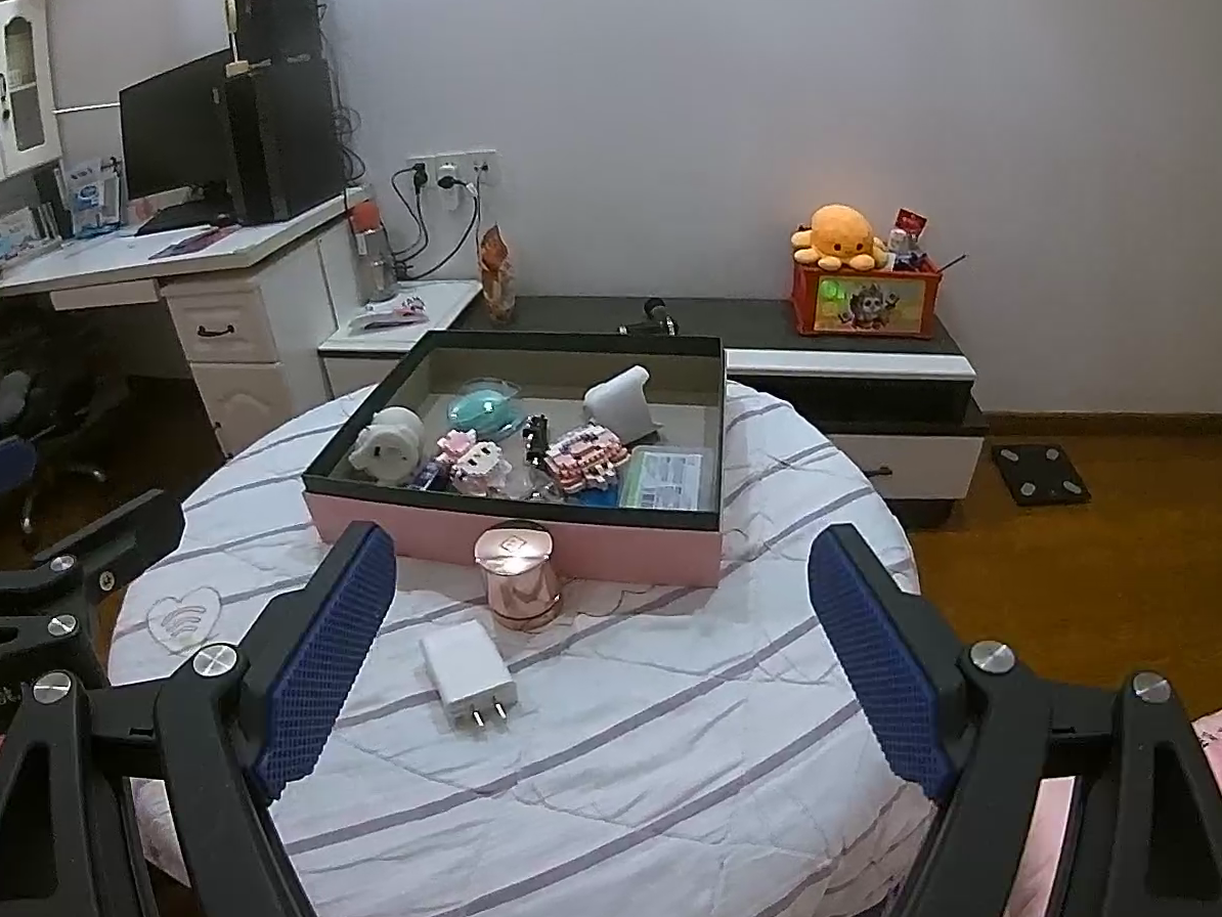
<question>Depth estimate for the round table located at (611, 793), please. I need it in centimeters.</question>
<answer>25 centimeters</answer>
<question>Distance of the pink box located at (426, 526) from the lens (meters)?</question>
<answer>0.39 meters</answer>
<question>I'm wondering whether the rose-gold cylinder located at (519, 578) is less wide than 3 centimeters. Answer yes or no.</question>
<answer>no</answer>
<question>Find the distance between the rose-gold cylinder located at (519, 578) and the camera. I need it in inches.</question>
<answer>13 inches</answer>
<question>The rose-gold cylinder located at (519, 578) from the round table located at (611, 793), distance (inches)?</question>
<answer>5 inches</answer>
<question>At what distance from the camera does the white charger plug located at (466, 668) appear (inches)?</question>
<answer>12 inches</answer>
